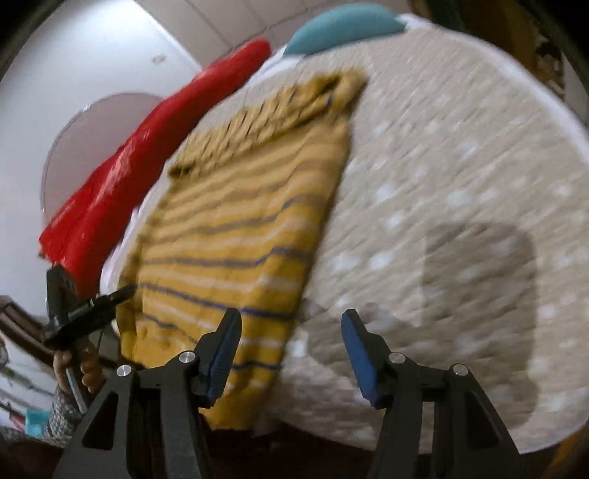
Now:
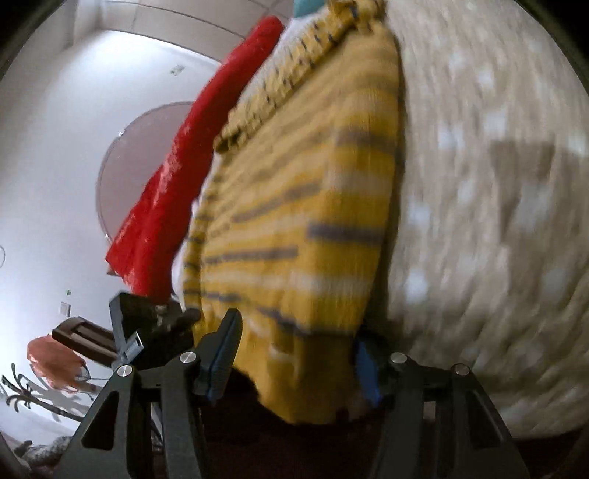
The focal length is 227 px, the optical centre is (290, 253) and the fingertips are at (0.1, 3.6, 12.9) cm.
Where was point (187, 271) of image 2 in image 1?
[122, 283]
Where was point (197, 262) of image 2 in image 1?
[133, 279]
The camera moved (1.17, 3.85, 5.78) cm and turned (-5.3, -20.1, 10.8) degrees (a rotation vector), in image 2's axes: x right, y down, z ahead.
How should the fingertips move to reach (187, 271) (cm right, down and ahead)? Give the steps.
Same point in image 1: (122, 283)
Lens distortion: too large to triangulate
Estimated depth ≈ 33.6 cm
Right of the camera ≈ -16.5 cm
Down from the camera ≈ 2.9 cm
From the fingertips = (right, down, depth) - fingertips = (-16.5, 2.9, 33.6) - (0.1, 3.6, 12.9) = (-16.6, -0.7, 20.7) cm
Is that point where the fingertips would close? no
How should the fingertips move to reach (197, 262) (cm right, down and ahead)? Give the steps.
Same point in image 1: (133, 279)
Lens distortion: too large to triangulate
Estimated depth ≈ 34.5 cm
Right of the camera ≈ -15.1 cm
Down from the camera ≈ 1.5 cm
From the fingertips = (right, down, depth) - fingertips = (-15.1, 1.5, 34.5) - (0.1, 3.6, 12.9) = (-15.2, -2.1, 21.6) cm
Is that point where the fingertips would close? no
